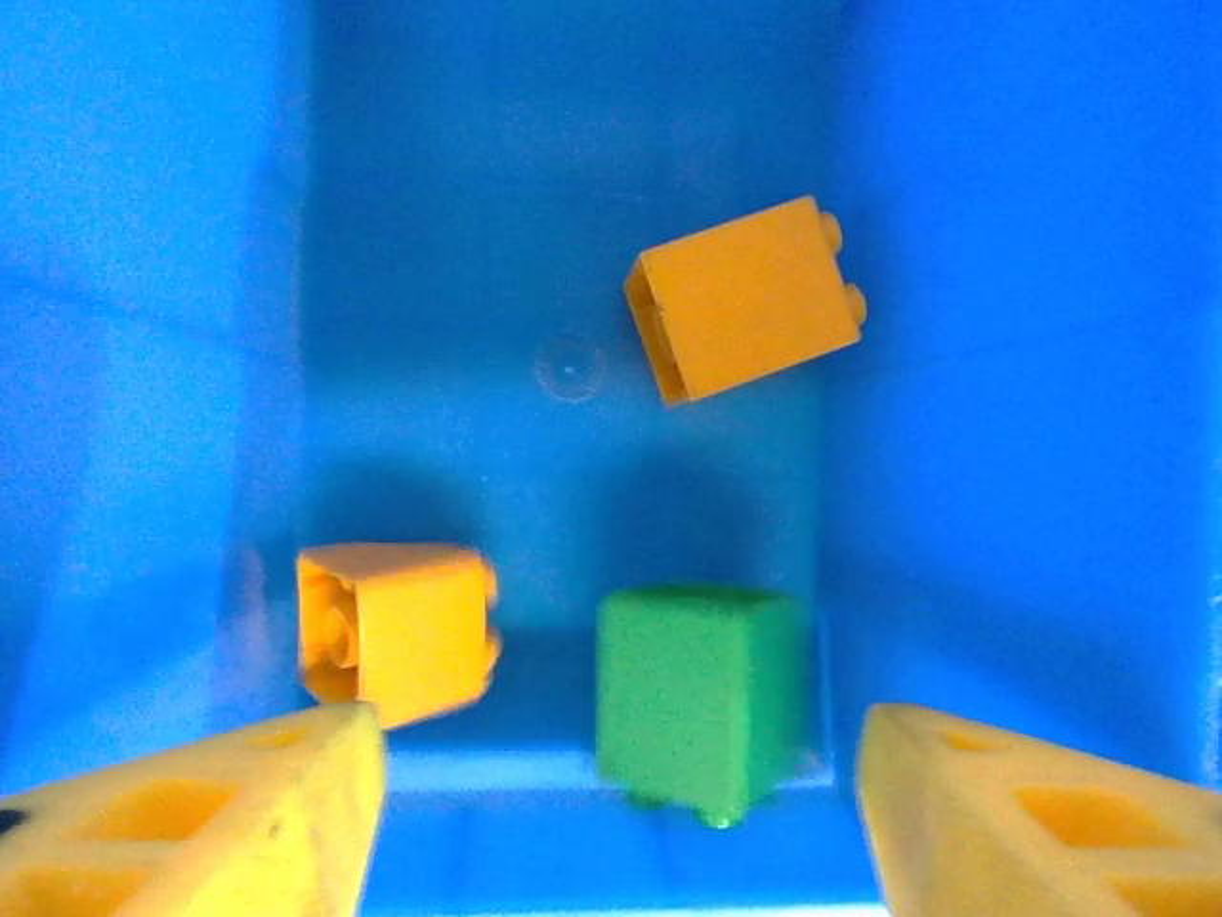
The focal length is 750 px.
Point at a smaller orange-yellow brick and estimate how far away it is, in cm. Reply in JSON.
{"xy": [739, 300], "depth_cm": 15.2}
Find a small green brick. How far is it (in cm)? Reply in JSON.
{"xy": [701, 663], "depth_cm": 14.1}
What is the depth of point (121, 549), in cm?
10.9
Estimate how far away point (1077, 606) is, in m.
0.100
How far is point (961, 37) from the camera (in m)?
0.132
